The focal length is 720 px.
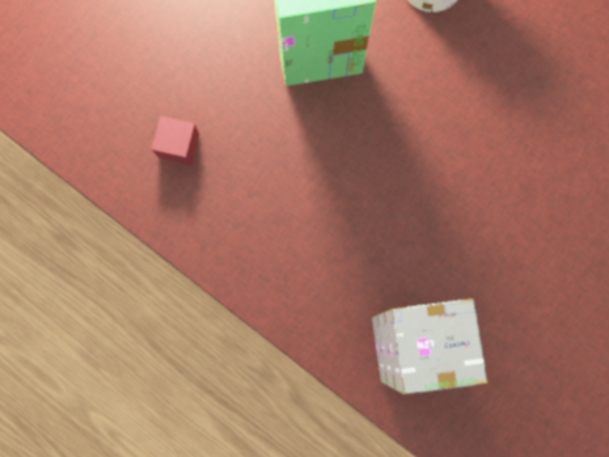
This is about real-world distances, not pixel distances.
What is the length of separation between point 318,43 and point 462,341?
0.337m

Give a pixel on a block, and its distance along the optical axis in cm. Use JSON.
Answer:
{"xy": [176, 140], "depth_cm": 79.3}

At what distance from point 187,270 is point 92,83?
251 mm

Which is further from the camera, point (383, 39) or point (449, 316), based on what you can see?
point (383, 39)

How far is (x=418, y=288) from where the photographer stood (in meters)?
0.804

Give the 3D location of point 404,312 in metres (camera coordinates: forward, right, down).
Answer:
(0.605, 0.084, 0.070)

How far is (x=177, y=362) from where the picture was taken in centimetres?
146.2

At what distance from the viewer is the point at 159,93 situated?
84.2 centimetres

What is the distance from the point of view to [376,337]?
774 mm

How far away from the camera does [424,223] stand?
816mm

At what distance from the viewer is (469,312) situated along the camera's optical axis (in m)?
0.604

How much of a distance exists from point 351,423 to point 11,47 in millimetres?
953

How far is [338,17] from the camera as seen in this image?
27.06 inches

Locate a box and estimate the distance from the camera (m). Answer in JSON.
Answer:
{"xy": [430, 347], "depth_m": 0.600}

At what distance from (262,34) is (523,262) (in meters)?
0.401

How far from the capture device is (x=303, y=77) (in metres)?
0.827

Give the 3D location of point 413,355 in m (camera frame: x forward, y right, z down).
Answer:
(0.599, 0.091, 0.106)
